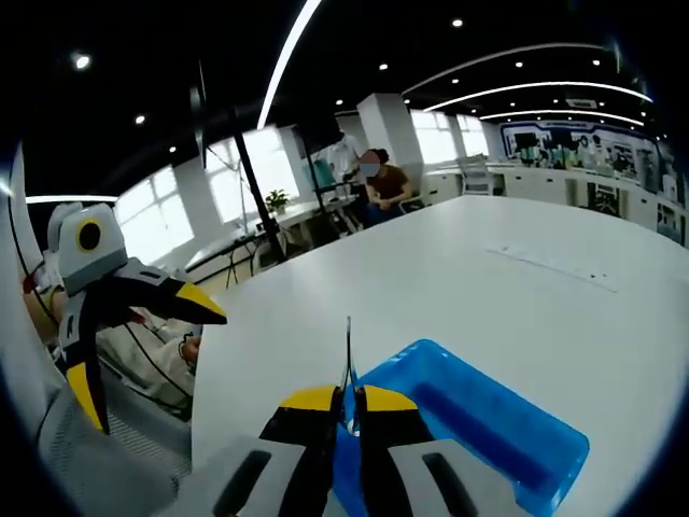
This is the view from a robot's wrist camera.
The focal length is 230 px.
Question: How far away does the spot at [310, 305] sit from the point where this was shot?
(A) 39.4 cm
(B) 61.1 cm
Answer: (A)

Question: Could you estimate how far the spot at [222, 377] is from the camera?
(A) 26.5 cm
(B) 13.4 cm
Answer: (A)

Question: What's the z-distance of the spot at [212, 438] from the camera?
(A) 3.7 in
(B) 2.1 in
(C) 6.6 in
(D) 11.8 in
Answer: (C)

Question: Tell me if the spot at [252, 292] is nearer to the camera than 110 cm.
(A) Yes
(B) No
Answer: (A)

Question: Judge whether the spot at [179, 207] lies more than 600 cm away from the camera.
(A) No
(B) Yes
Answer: (A)

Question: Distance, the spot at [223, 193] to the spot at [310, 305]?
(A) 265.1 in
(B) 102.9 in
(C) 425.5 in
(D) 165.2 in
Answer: (D)

